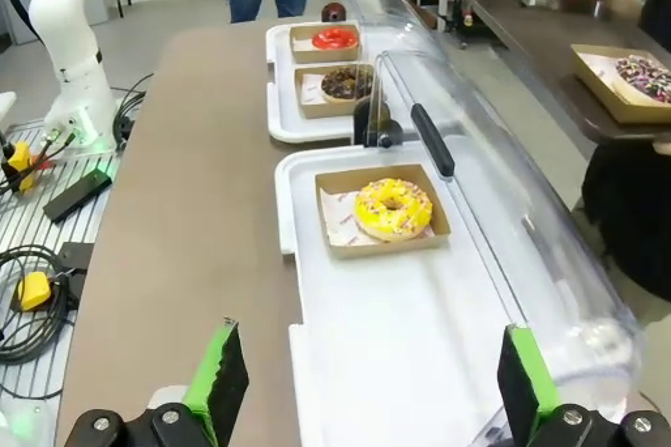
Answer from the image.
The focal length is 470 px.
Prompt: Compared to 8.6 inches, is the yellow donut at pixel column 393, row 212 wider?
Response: no

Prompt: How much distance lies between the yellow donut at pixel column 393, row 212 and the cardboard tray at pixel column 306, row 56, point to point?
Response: 18.9 inches

